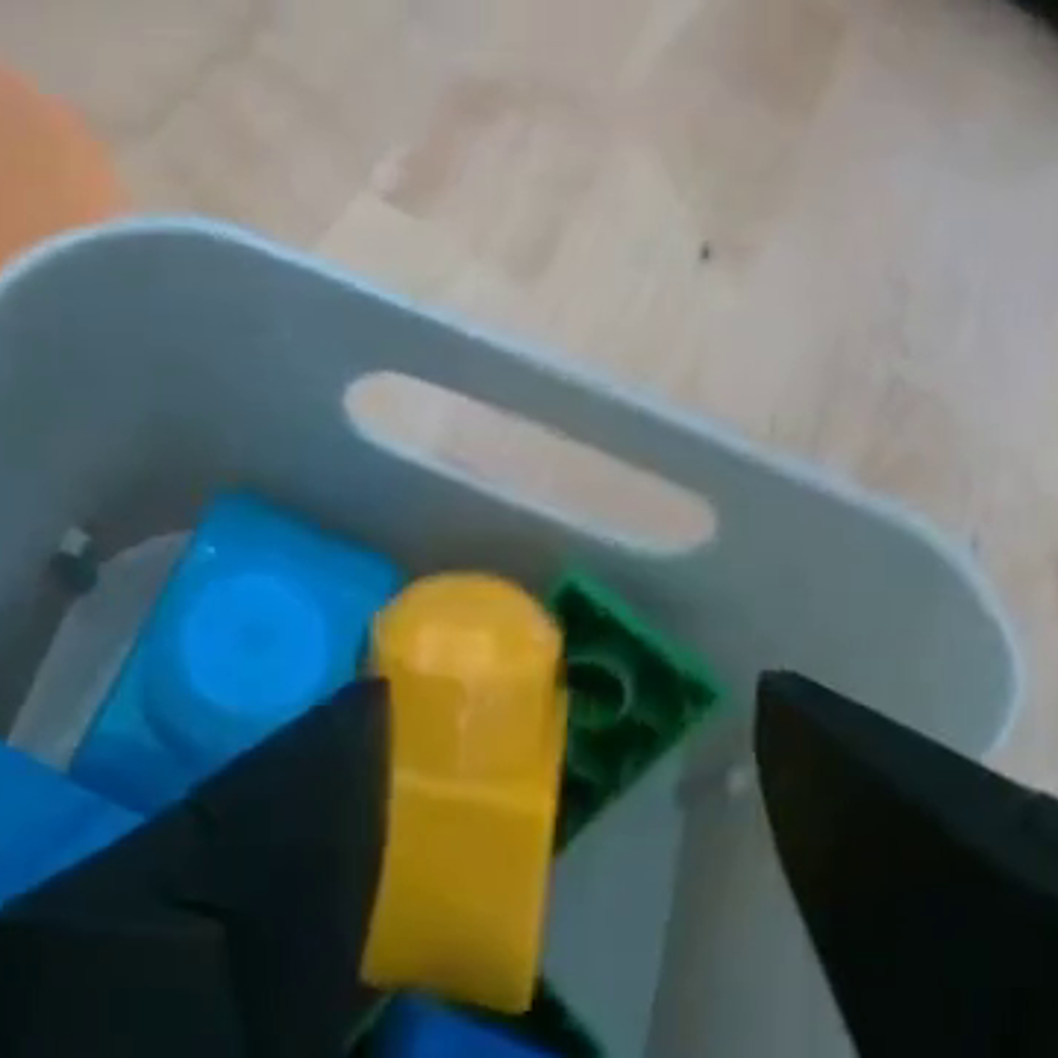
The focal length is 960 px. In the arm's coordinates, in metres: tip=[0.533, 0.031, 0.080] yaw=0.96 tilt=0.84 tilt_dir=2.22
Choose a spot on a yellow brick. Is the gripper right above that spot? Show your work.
Yellow brick: pixel (471, 771)
Where the gripper would land: (509, 743)
Offset right in the image ≈ -0.005 m
Offset up in the image ≈ -0.003 m
Image right, in the arm's axes = (cos(yaw), sin(yaw)) = (cos(0.96), sin(0.96)) = (0.574, 0.819)
Image up, in the arm's axes = (-sin(yaw), cos(yaw)) = (-0.819, 0.574)
Move = offset right * image right + offset up * image up = -0.005 * (0.574, 0.819) + (-0.003) * (-0.819, 0.574) = (0.000, -0.006) m
Goal = tip + move = (0.533, 0.031) + (0.000, -0.006) = (0.533, 0.025) m
Distance to move = sqrt(0.000^2 + (-0.006)^2) = 0.006 m
Lined up (within 0.02 m)? 0.006 < 0.02, so yes
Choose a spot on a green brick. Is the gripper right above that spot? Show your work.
Green brick: pixel (612, 697)
Where the gripper would land: (509, 743)
Offset right in the image ≈ 0.021 m
Offset up in the image ≈ 0.011 m
Image right, in the arm's axes = (cos(yaw), sin(yaw)) = (cos(0.96), sin(0.96)) = (0.574, 0.819)
Image up, in the arm's axes = (-sin(yaw), cos(yaw)) = (-0.819, 0.574)
Move = offset right * image right + offset up * image up = 0.021 * (0.574, 0.819) + 0.011 * (-0.819, 0.574) = (0.003, 0.024) m
Goal = tip + move = (0.533, 0.031) + (0.003, 0.024) = (0.536, 0.055) m
Distance to move = sqrt(0.003^2 + 0.024^2) = 0.024 m
Lined up (within 0.02 m)? 0.024 >= 0.02, so no
